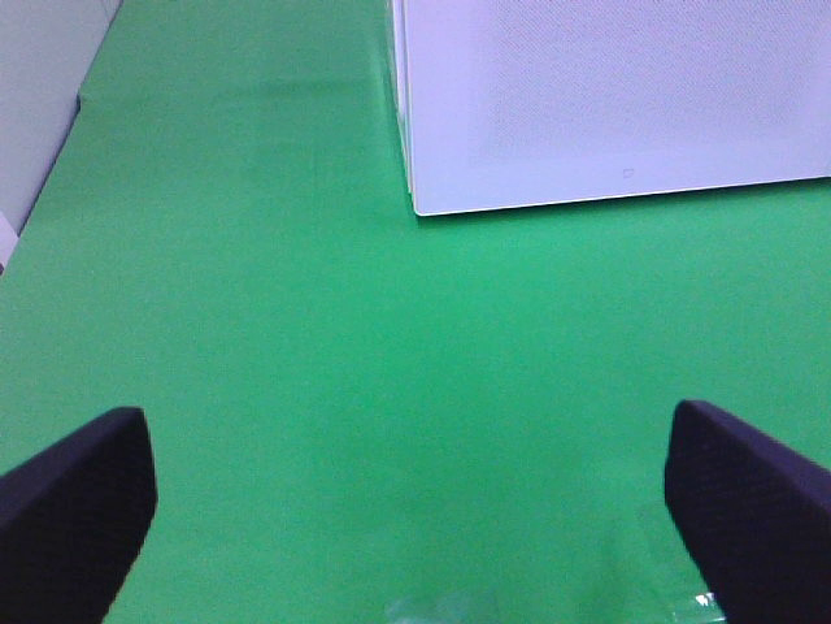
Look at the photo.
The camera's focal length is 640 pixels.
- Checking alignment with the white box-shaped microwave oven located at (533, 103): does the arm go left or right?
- Right, that's it.
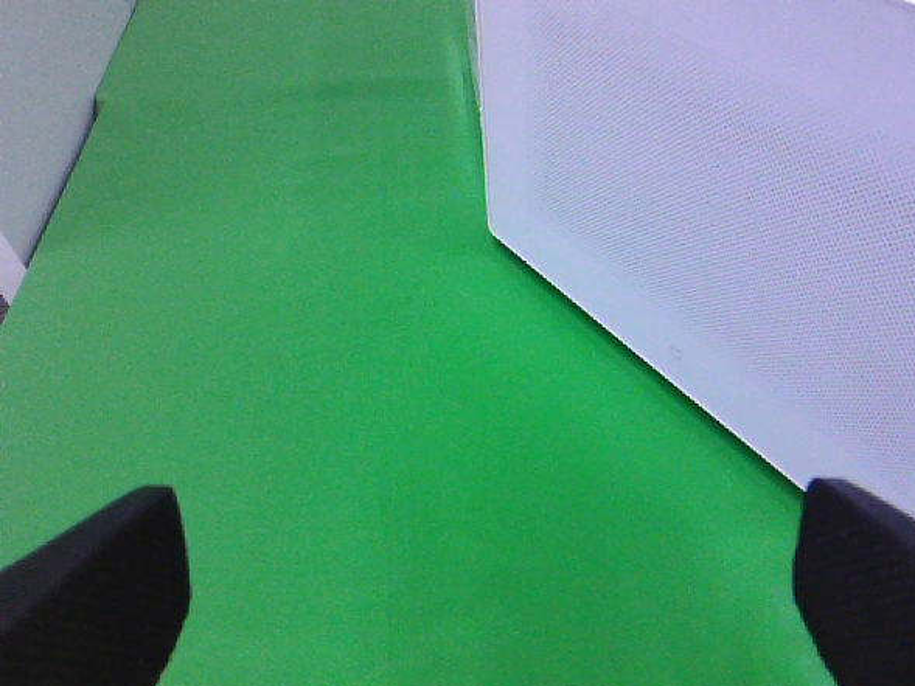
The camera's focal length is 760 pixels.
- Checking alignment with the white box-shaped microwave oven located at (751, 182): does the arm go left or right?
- Right, that's it.
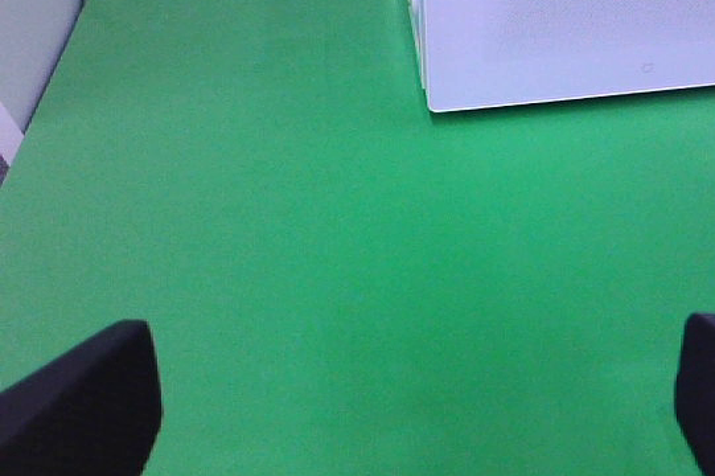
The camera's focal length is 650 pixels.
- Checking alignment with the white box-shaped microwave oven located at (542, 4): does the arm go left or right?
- Right, that's it.
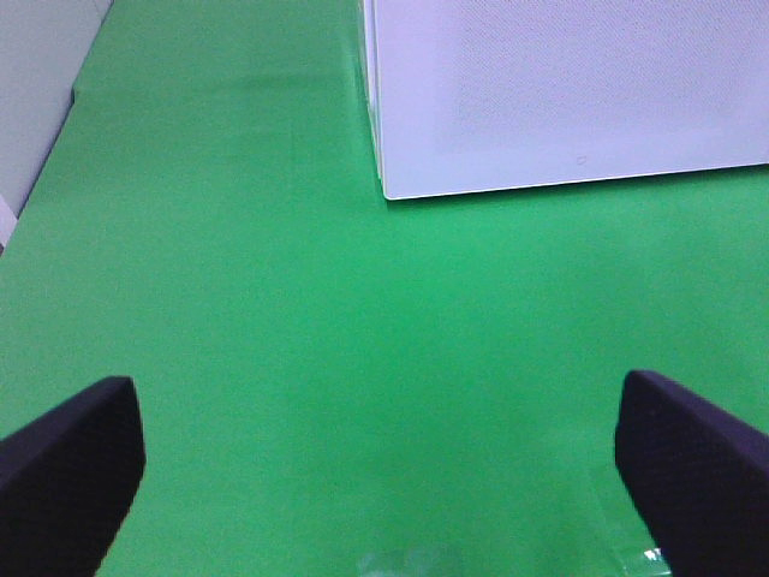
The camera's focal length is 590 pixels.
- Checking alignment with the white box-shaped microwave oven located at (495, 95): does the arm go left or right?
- Right, that's it.
